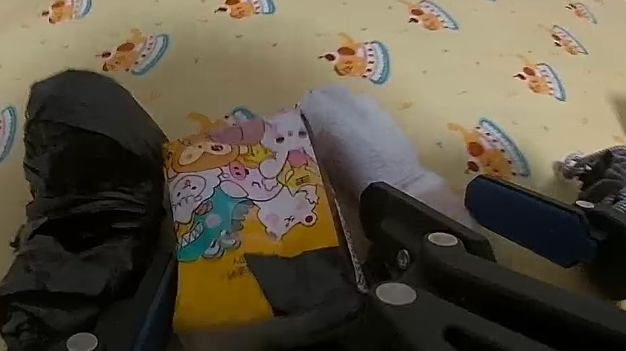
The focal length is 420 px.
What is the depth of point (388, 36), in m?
0.230
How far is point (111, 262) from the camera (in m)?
0.110
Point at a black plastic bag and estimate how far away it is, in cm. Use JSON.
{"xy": [95, 231], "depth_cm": 11.6}
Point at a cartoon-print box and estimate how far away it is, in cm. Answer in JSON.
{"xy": [254, 219], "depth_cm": 11.1}
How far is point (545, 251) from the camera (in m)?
0.113
